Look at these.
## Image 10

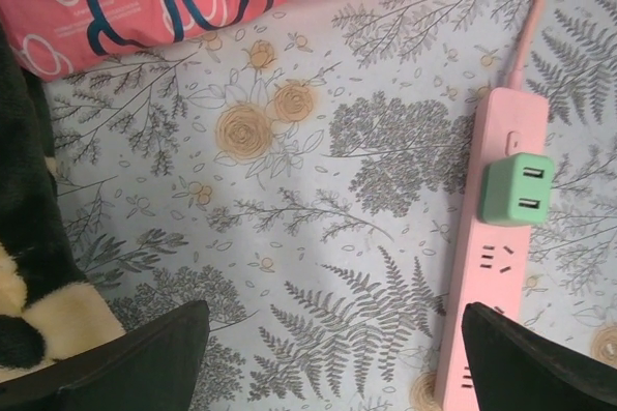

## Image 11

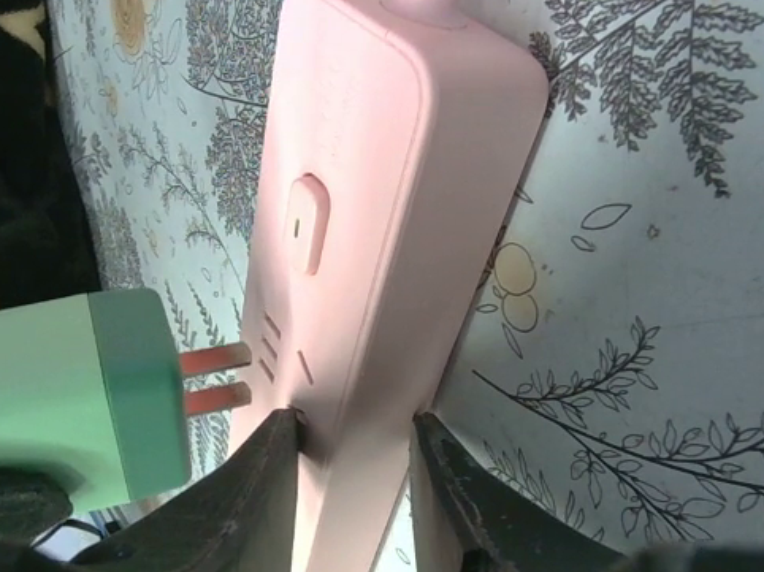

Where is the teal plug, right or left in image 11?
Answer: left
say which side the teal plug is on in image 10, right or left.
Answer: right
